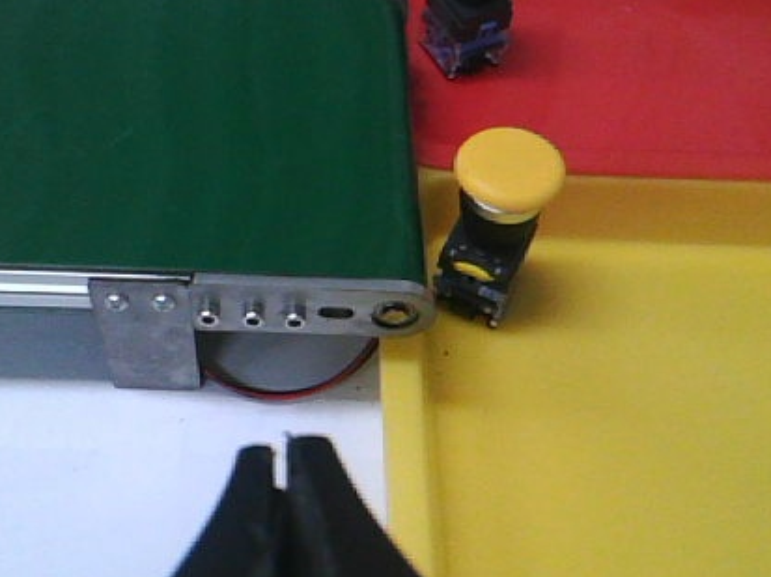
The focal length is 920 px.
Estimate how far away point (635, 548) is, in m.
0.317
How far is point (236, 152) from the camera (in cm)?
33.1
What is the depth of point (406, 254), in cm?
30.5
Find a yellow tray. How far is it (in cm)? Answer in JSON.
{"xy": [637, 469], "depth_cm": 33.4}
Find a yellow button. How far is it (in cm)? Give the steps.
Location: (508, 167)
Edge pixels: (462, 146), (555, 193)
Apparent size = sqrt((555 - 462)^2 + (193 - 146)^2) = 104 px
Physical size: about 3.6 cm
Depth = focal length * physical size / apparent size = 920 * 3.6 / 104 = 31.8 cm
